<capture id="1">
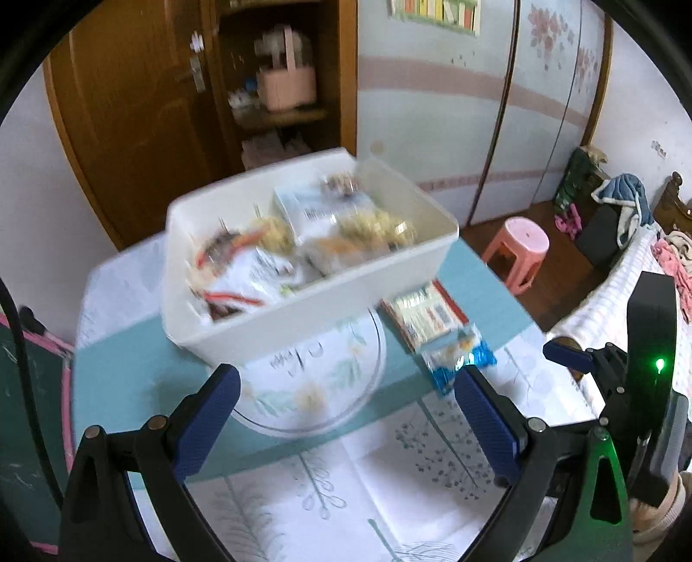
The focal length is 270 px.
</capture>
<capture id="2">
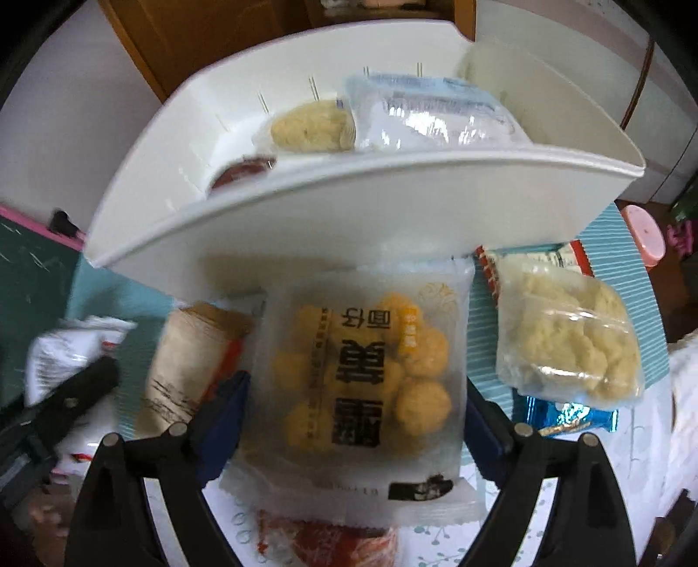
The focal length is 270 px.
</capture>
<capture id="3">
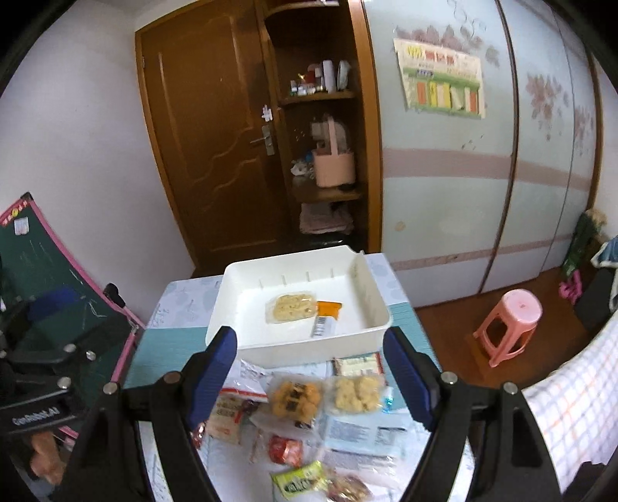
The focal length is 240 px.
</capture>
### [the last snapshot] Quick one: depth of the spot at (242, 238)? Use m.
Roughly 1.678 m

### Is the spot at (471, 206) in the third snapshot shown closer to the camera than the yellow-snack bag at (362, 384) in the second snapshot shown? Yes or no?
No

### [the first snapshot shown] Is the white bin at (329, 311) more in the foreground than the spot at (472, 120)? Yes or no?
Yes

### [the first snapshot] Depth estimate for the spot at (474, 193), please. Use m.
Roughly 1.222 m

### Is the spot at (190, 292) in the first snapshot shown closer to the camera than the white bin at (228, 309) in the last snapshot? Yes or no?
Yes

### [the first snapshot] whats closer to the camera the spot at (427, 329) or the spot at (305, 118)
The spot at (427, 329)

